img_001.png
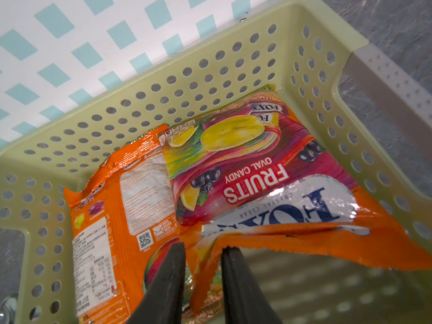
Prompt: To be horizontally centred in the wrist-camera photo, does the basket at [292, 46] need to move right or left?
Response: Left

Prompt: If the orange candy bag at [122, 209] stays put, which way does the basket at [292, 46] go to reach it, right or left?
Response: Left

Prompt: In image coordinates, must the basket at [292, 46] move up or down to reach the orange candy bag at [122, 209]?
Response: Down

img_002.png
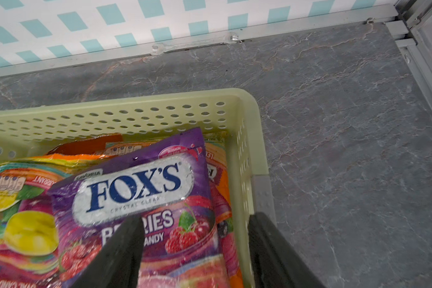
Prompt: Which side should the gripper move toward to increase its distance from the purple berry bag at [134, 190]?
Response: Right

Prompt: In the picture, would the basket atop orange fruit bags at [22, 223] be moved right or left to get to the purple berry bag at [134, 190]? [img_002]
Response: Right

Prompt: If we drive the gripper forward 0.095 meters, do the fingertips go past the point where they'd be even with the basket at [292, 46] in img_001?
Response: No

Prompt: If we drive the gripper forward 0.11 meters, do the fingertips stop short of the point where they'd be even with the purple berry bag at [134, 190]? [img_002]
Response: No

